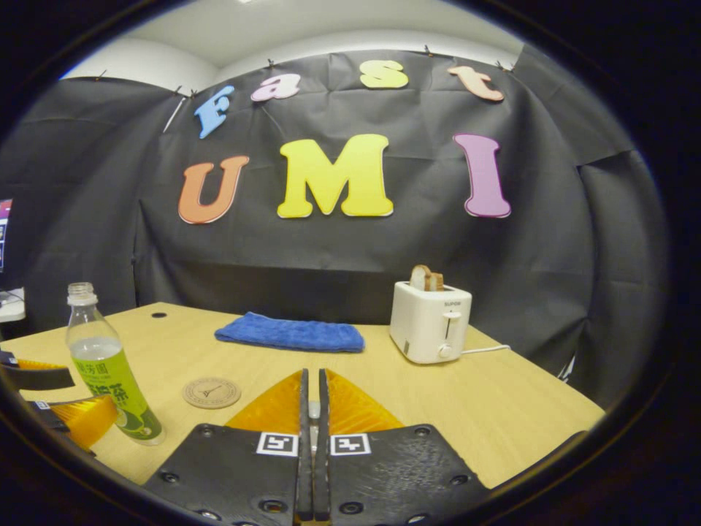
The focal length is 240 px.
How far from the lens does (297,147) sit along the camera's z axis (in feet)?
2.44

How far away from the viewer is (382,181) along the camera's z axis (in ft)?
2.29

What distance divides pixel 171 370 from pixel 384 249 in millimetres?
658

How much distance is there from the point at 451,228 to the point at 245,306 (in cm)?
75.0

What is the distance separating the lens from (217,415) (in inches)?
8.81

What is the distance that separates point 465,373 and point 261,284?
2.233 ft

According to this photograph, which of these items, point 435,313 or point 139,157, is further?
point 139,157

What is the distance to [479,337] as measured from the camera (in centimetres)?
59.4

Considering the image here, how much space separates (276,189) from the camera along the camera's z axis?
757 millimetres

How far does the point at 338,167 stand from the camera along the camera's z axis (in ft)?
2.37

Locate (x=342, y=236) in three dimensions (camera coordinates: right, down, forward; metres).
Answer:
(-0.023, -0.094, 0.721)

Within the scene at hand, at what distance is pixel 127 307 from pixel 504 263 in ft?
5.51

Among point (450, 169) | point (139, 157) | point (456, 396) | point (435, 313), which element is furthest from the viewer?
point (139, 157)

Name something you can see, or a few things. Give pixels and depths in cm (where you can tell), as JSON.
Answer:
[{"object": "folded blue towel", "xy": [290, 333], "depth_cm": 56.4}, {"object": "white toaster", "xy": [430, 324], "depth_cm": 44.4}, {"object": "pale wood tabletop", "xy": [505, 394]}]

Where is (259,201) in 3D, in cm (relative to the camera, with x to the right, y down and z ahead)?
(-31.8, -25.0, 76.1)

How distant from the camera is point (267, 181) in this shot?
2.498 ft

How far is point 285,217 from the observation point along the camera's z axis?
75.1 cm

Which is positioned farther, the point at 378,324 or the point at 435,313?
the point at 378,324
